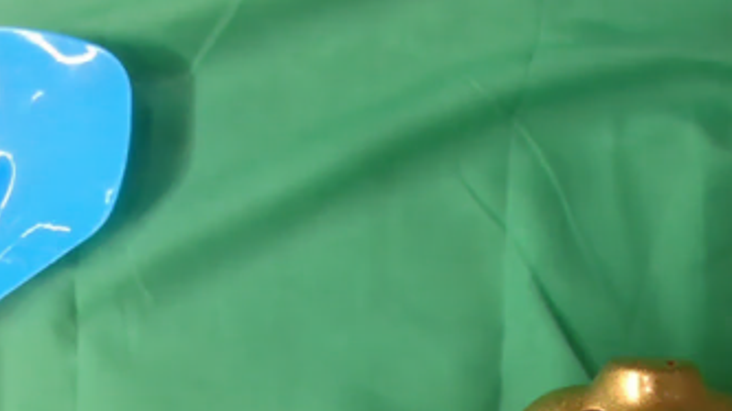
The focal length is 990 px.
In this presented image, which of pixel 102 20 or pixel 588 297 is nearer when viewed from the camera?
pixel 588 297

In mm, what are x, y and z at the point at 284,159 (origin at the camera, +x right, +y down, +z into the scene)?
(-34, -19, 429)

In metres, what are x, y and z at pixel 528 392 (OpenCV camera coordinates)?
(0.069, 0.079, 0.412)

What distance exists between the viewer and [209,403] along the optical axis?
426mm

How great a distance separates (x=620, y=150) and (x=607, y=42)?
46 mm

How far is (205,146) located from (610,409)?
8.04 inches

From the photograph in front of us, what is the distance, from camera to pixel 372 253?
42.4cm

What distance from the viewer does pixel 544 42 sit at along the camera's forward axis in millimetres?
422

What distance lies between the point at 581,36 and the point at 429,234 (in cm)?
10.6

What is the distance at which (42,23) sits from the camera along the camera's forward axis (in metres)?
0.44

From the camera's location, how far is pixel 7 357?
436 millimetres

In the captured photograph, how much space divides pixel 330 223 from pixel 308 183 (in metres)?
0.02

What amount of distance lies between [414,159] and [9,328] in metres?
0.18

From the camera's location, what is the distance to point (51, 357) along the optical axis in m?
0.43

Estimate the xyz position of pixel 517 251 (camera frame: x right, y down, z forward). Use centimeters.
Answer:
(6.4, 1.9, 41.8)

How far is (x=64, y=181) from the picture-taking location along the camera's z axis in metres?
0.42

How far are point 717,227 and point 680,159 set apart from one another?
0.109 feet

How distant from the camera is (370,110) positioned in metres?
0.43

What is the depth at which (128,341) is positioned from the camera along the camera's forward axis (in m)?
0.43
